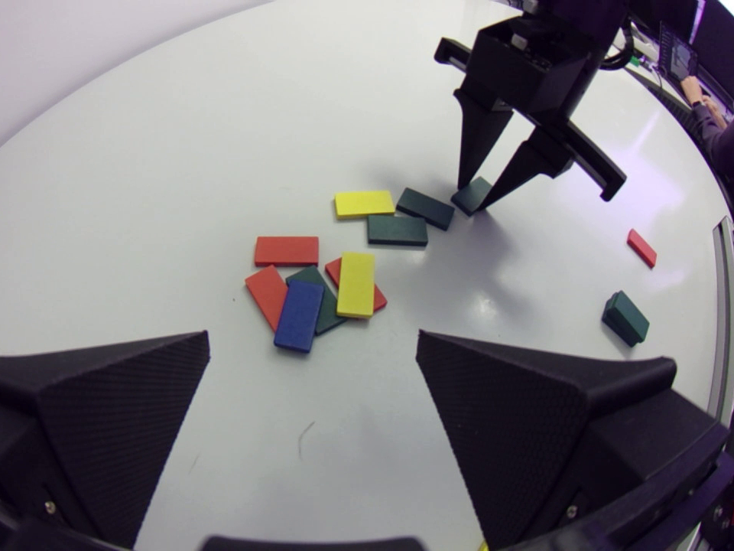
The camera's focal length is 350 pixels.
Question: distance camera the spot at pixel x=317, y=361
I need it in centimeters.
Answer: It's 19.5 cm away.

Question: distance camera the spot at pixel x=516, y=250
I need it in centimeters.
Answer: It's 25.1 cm away.

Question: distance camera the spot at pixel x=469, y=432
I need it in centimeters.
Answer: It's 8.3 cm away.

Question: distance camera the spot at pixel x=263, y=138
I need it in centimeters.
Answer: It's 28.4 cm away.

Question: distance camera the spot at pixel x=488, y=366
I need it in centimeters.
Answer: It's 7.7 cm away.

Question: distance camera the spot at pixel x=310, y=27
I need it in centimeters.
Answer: It's 42.7 cm away.

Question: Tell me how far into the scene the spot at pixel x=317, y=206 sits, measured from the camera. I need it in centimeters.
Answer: It's 25.0 cm away.

